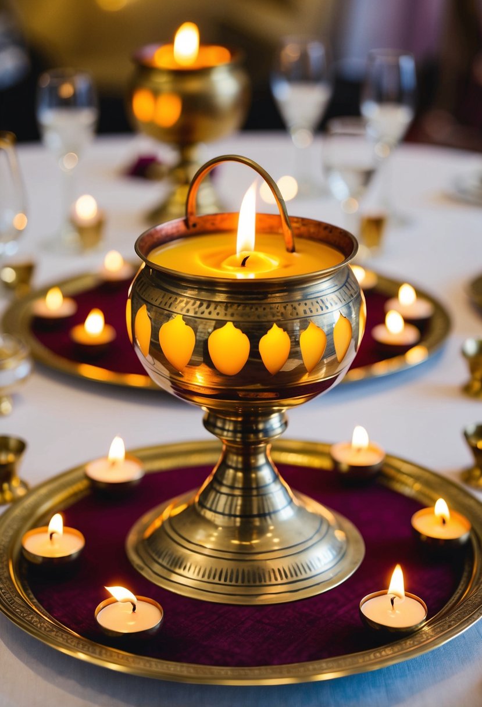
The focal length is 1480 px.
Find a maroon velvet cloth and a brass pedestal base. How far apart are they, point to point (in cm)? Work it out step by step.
Maroon velvet cloth: pixel (248, 622), depth ≈ 82.1 cm
Brass pedestal base: pixel (245, 529), depth ≈ 86.8 cm
Difference in the image plane ≈ 4.6 cm
Depth difference = 86.8 − 82.1 = 4.7 cm
Straight-line distance = √(difference in the image plane² + depth difference²) = √(4.6² + 4.7²) = 6.6 cm
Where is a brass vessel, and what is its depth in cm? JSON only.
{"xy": [246, 417], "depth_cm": 85.0}
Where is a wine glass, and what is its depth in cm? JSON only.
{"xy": [66, 129], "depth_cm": 156.3}
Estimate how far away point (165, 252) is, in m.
0.879
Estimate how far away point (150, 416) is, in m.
1.105
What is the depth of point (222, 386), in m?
0.816
